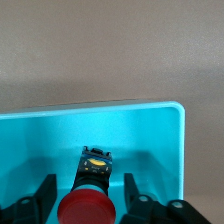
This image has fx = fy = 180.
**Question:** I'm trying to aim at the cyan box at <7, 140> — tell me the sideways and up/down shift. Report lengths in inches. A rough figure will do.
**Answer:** Left: 3 inches / up: 2 inches.

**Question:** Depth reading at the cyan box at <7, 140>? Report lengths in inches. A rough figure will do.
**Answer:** 6 inches.

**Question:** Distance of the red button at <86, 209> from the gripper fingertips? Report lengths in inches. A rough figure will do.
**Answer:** 2 inches.

